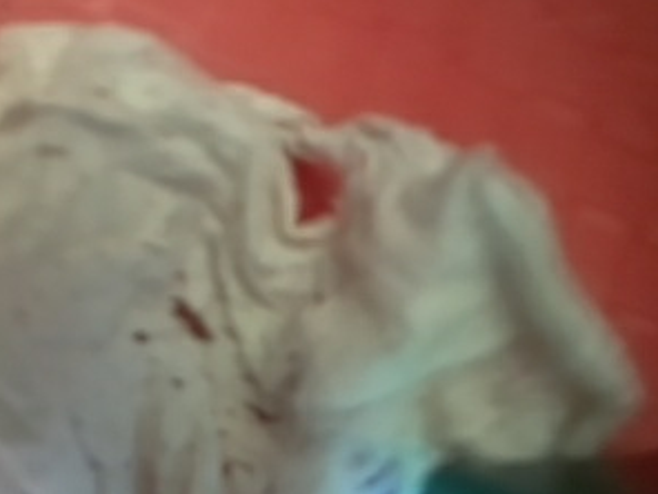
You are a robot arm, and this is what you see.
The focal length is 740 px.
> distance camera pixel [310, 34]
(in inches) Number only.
3.9
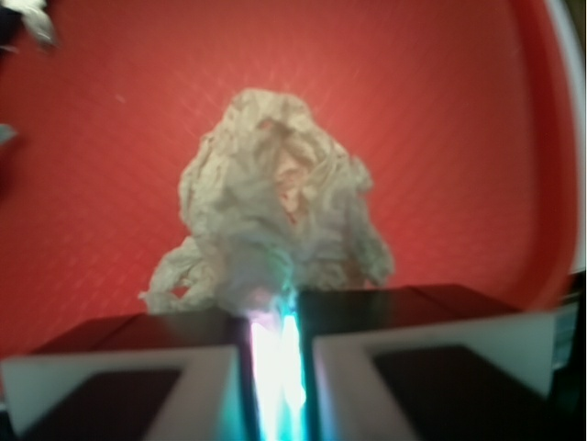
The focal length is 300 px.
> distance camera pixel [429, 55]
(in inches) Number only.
5.8
